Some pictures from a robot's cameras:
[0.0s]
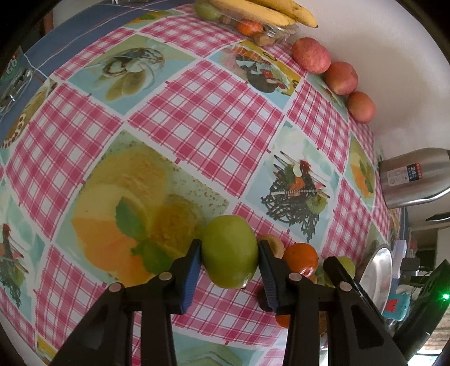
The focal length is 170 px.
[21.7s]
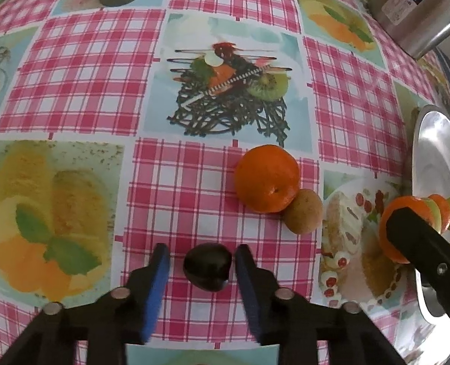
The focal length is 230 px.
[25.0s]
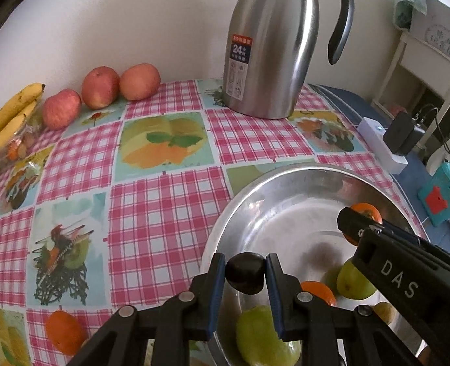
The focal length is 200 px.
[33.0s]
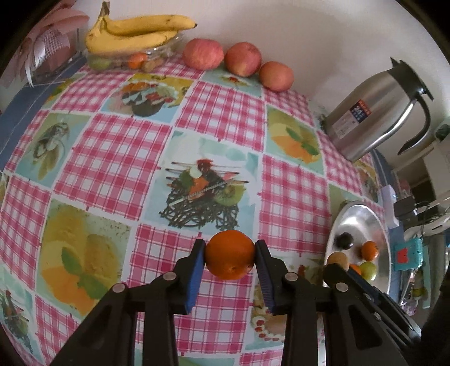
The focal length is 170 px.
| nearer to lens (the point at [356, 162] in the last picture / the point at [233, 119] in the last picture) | the point at [233, 119] in the last picture |
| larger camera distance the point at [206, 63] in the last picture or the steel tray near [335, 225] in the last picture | the point at [206, 63] in the last picture |
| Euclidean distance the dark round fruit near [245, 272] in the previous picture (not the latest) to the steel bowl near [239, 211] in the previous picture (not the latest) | 5.3 cm |
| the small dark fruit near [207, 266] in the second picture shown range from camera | 11.0 cm |
